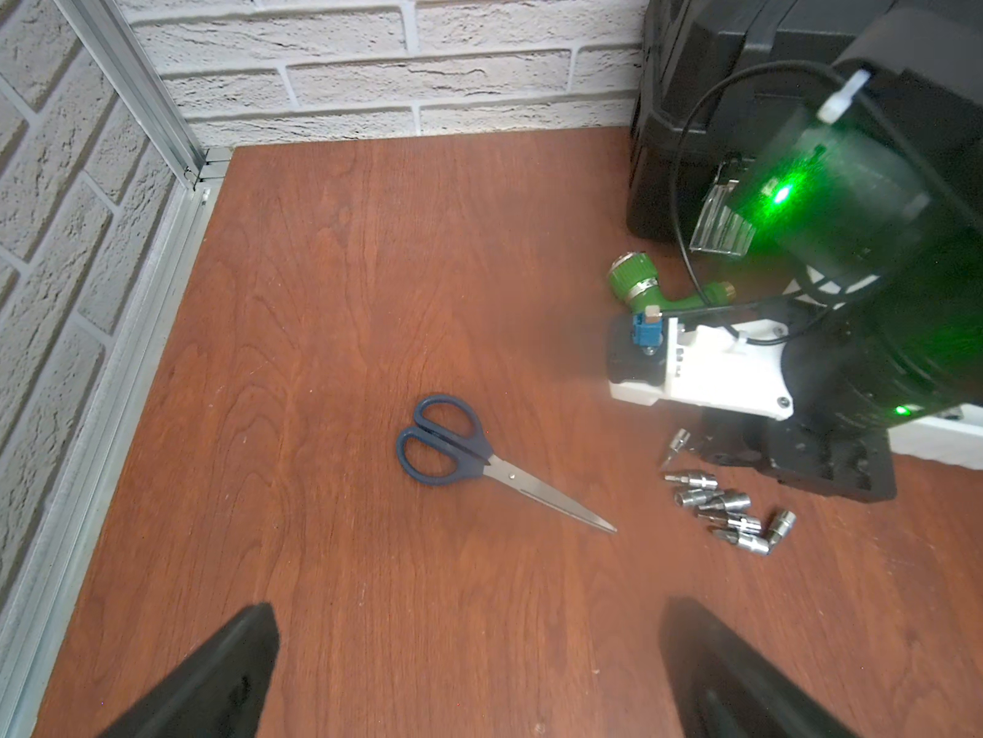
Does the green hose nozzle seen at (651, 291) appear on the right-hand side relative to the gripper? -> yes
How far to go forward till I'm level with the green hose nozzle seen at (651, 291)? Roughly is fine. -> 28cm
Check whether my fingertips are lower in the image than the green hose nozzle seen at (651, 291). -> yes
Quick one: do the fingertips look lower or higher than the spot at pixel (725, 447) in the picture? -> lower
